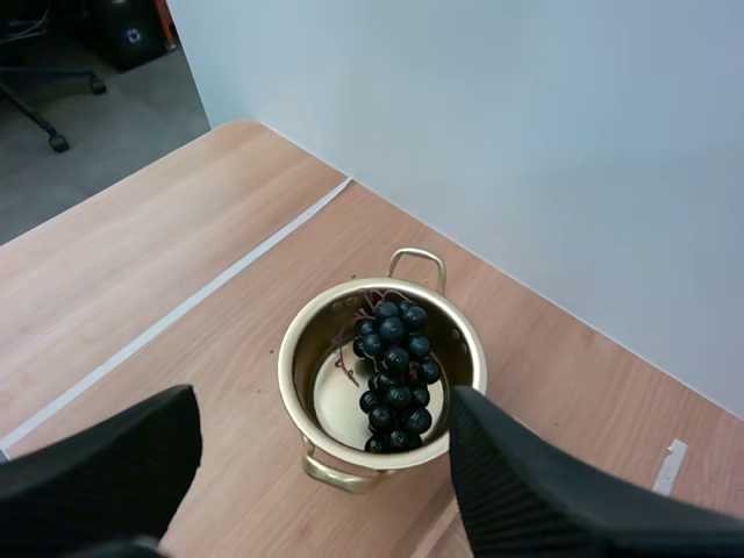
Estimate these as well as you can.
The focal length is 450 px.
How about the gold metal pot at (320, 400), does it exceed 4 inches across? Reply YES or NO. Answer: YES
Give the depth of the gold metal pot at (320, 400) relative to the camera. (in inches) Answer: 16.1 inches
